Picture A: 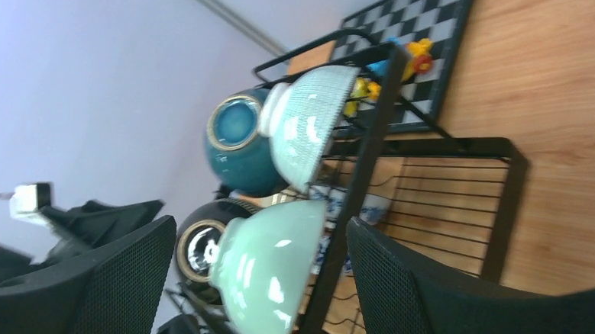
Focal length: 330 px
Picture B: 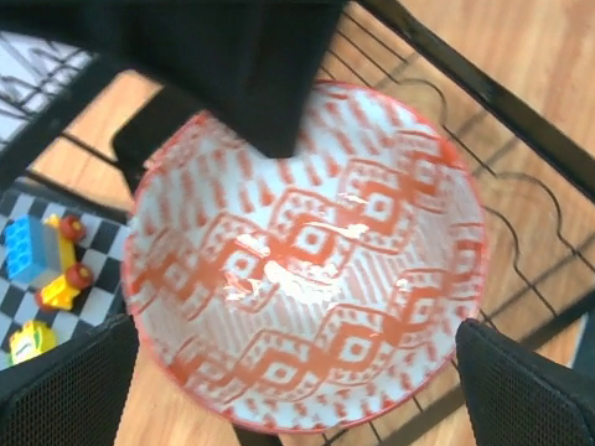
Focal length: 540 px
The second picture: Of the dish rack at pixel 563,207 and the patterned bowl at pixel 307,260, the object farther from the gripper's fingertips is the dish rack.
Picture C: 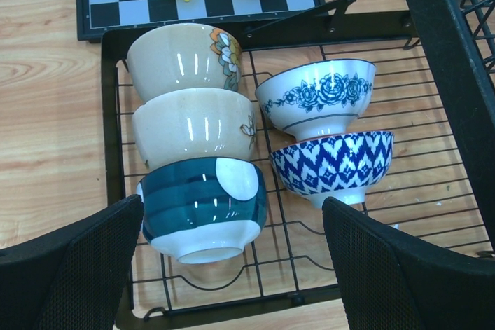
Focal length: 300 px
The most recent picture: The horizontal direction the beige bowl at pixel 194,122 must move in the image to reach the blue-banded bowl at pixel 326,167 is right.
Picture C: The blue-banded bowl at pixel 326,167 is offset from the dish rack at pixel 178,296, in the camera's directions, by 5.2 in to the right, 5.3 in up and 2.6 in back.
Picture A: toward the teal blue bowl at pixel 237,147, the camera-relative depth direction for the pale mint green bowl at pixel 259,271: farther
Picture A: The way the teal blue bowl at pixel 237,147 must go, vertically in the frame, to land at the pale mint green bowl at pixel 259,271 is down.
